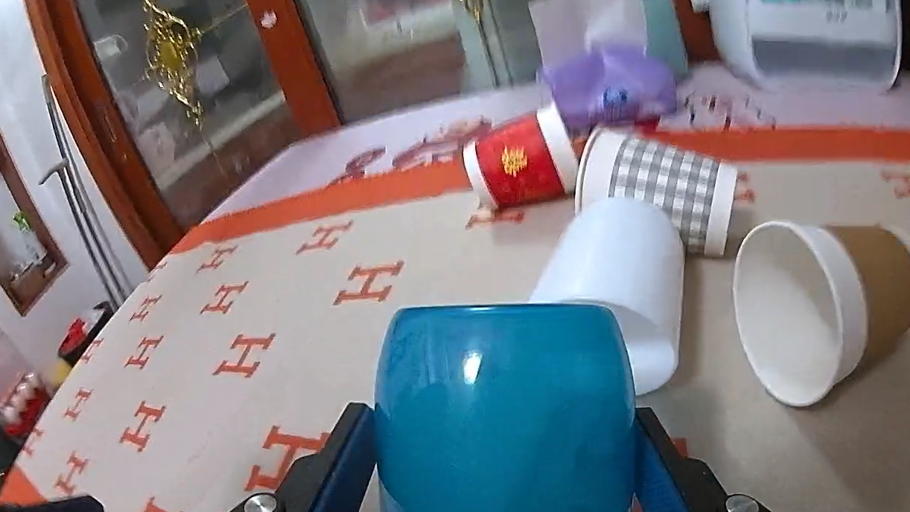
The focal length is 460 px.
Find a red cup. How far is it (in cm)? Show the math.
Location: (518, 163)
Edges: (471, 185), (571, 145)
Apparent span = sqrt((571 - 471)**2 + (185 - 145)**2) = 108 px
True span ~ 7.9 cm
Depth = focal length * true span / apparent span = 460 * 7.9 / 108 = 33.6 cm
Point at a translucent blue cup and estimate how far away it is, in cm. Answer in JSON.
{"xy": [502, 409], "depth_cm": 9.4}
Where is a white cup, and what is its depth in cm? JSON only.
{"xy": [622, 258], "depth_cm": 18.4}
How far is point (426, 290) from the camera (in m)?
0.301
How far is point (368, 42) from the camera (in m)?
0.696
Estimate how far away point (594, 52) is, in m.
0.432
